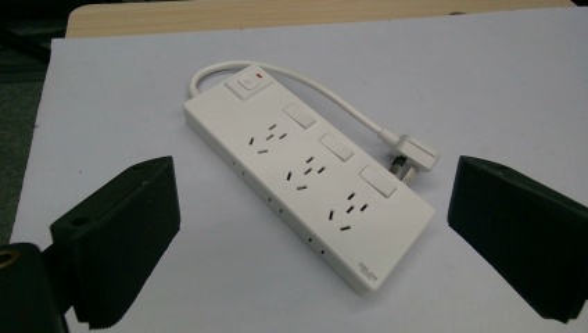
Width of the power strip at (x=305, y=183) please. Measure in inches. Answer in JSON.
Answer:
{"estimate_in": 3.5}
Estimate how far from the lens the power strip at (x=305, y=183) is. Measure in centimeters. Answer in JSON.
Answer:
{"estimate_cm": 23.3}
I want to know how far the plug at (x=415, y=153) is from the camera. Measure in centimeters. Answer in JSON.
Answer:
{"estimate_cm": 25.0}
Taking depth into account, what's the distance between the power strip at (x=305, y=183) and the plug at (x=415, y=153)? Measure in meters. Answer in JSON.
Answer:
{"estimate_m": 0.096}
